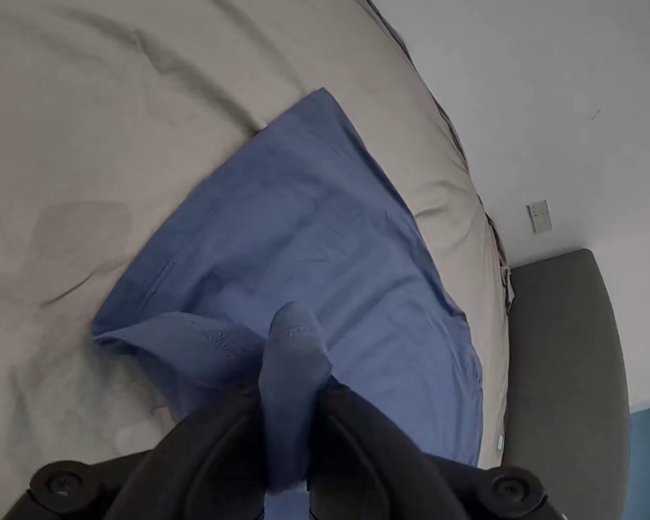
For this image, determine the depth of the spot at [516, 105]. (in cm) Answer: 88.8
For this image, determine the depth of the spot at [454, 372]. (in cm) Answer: 45.3
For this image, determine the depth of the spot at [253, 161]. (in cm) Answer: 20.5
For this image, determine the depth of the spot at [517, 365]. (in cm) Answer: 99.6
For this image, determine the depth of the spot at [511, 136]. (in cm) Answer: 97.9
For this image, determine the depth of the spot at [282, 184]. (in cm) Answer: 22.4
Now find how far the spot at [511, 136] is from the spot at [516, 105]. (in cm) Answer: 13.0
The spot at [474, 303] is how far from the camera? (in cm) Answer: 65.1
